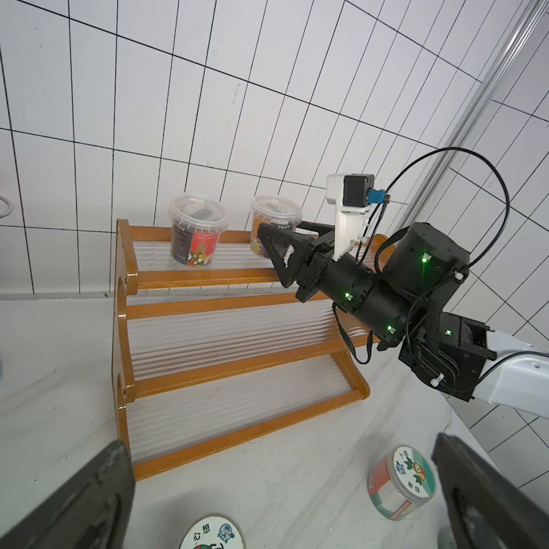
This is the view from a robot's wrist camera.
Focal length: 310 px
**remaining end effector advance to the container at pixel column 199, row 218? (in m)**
Something like 0.276 meters.

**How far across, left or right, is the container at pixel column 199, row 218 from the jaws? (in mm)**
88 millimeters to the left.

